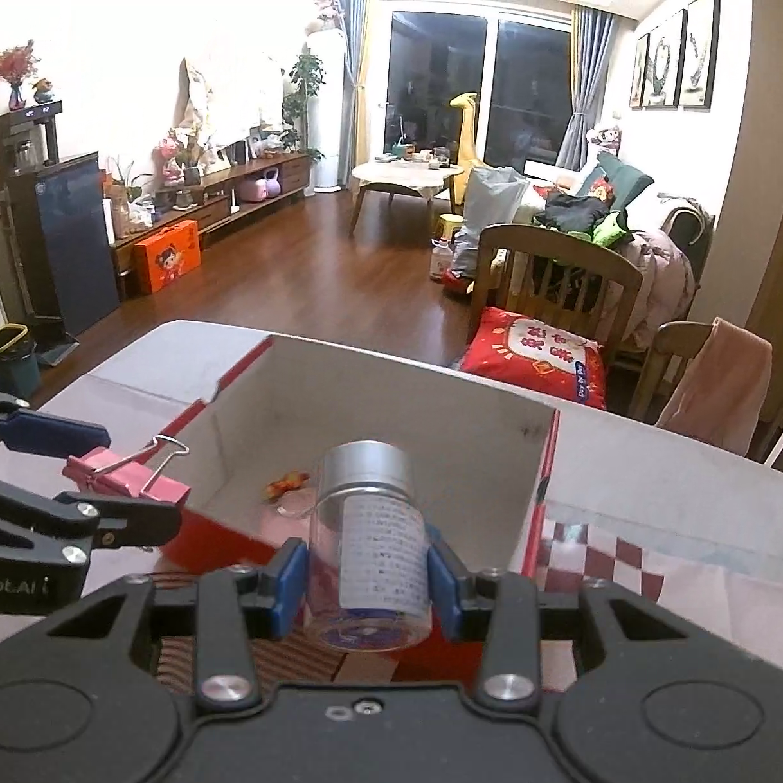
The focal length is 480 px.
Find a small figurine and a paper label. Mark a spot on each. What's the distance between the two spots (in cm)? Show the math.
Small figurine: pixel (38, 94), depth ~ 145.2 cm
Paper label: pixel (384, 546), depth ~ 13.0 cm
Offset across the image ~ 239.5 cm
Depth offset = 145.2 - 13.0 = 132.2 cm
Distance = sqrt(offset across the image**2 + depth offset**2) = sqrt(239.5**2 + 132.2**2) = 273.6 cm
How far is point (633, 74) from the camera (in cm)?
258.6
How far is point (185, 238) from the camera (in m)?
2.57
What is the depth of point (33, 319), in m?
1.88
